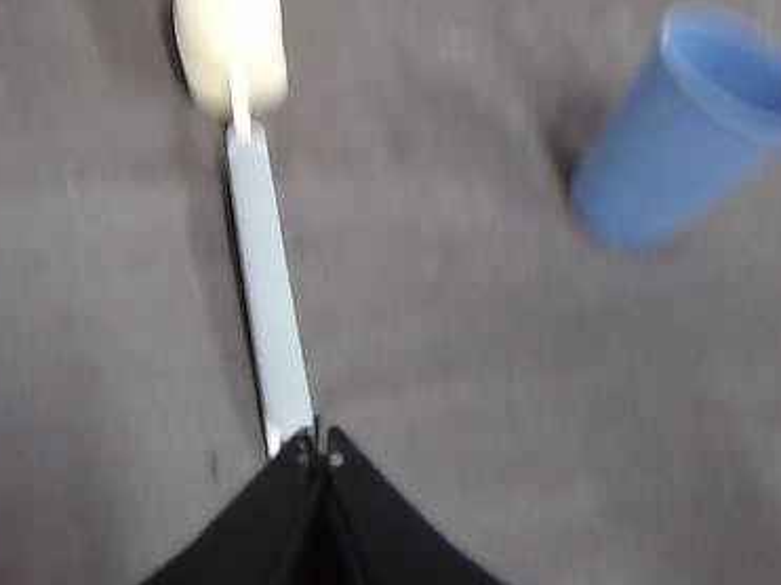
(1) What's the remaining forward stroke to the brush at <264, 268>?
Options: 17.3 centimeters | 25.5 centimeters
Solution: 25.5 centimeters
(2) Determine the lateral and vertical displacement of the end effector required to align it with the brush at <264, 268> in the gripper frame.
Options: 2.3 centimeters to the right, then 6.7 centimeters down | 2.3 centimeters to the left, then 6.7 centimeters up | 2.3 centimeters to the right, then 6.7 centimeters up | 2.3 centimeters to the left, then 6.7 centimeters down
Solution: 2.3 centimeters to the left, then 6.7 centimeters down
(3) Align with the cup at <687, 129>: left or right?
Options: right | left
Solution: right
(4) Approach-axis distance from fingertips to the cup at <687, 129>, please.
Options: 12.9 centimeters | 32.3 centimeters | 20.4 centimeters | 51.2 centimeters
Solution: 32.3 centimeters
